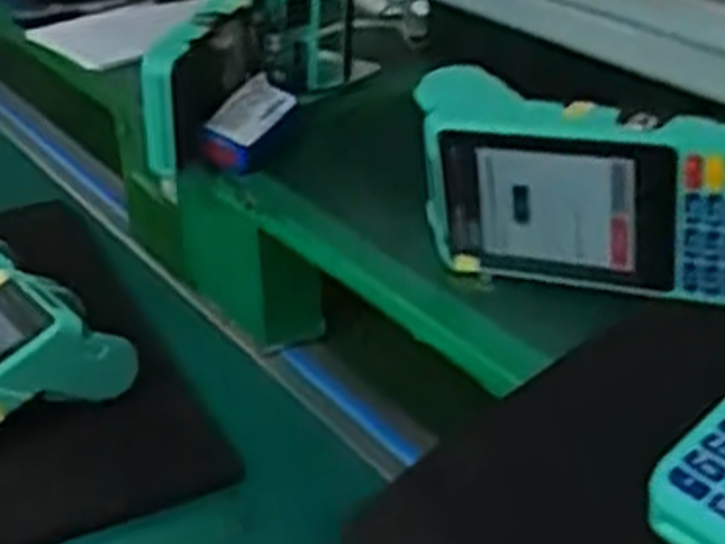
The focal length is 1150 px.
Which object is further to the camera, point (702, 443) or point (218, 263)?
point (218, 263)

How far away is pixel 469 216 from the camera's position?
503 millimetres

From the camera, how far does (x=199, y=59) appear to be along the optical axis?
586mm

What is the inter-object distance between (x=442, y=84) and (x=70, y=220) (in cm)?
32.3

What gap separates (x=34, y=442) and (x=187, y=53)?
20.8 centimetres

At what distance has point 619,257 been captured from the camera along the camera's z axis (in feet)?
1.567

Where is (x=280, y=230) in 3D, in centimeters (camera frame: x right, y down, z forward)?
(-4.0, -2.0, 55.7)

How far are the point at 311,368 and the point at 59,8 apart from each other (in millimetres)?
361

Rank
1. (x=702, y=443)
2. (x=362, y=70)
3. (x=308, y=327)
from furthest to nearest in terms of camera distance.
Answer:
1. (x=362, y=70)
2. (x=308, y=327)
3. (x=702, y=443)

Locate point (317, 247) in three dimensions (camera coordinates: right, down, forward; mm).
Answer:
(-21, -11, 539)

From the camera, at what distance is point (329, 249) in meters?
0.537

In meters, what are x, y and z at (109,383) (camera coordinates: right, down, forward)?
(-0.131, 0.058, 0.588)

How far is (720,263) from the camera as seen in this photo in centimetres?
46.0

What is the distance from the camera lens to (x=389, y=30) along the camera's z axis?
0.765 m

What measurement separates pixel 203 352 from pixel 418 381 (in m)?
0.124

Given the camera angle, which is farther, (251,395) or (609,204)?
(251,395)

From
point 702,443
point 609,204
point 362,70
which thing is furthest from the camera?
point 362,70

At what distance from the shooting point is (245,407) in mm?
646

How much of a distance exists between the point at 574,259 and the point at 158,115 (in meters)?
0.230

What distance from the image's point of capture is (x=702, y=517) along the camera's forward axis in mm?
348

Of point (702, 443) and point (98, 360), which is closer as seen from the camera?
point (702, 443)

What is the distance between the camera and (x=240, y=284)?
0.635m

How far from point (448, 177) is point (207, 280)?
0.726 ft
